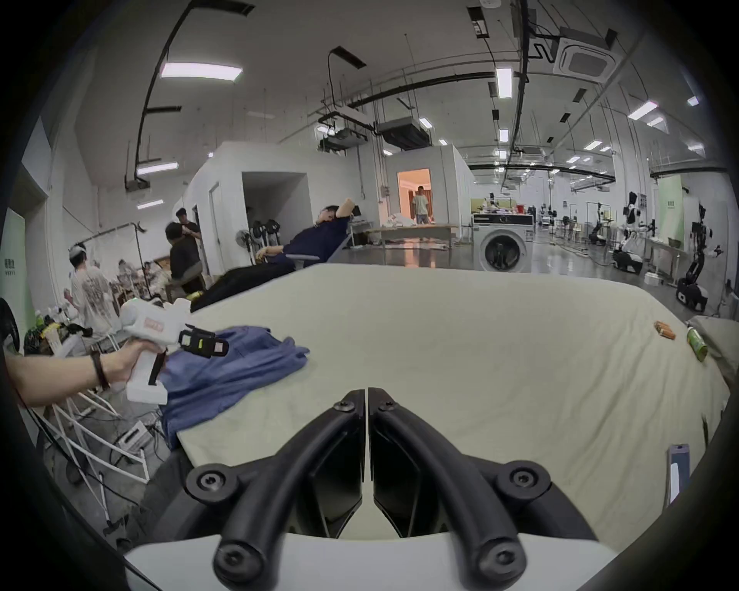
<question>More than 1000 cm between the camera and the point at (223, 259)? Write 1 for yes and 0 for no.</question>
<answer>0</answer>
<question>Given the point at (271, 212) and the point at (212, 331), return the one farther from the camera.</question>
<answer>The point at (271, 212).</answer>
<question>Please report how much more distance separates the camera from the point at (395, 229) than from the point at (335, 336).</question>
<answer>168.9 cm.</answer>
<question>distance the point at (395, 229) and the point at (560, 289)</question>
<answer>179.8 cm.</answer>
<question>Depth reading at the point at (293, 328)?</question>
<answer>61.4 cm.</answer>
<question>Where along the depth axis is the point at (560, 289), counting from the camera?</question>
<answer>65.1 cm.</answer>
